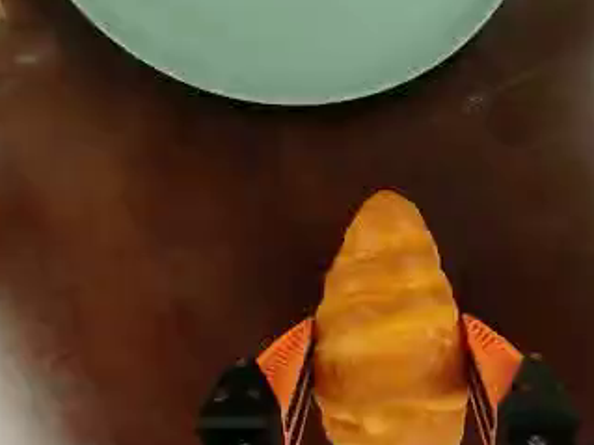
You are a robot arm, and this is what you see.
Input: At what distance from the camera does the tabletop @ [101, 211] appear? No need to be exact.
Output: 25cm
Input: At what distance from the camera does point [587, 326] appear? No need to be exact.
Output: 21cm
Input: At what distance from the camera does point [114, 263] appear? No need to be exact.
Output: 25cm
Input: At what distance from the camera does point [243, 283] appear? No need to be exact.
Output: 24cm
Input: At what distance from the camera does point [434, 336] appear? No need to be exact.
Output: 16cm
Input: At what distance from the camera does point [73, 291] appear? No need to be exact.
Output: 25cm
